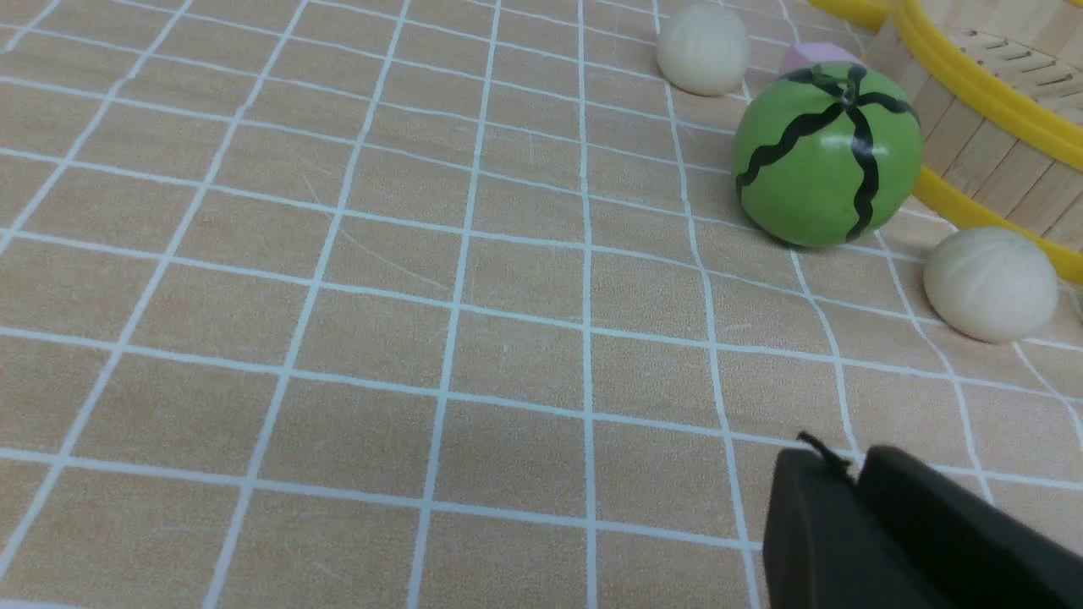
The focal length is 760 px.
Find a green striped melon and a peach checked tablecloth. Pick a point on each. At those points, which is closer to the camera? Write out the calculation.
Green striped melon: pixel (827, 154), depth ≈ 28.9 cm
Peach checked tablecloth: pixel (338, 338), depth ≈ 24.8 cm
Comparison: 24.8 < 28.9
Closer to the camera: peach checked tablecloth
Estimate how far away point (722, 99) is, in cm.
41.9
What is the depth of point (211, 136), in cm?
30.0
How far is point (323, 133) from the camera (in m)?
0.32
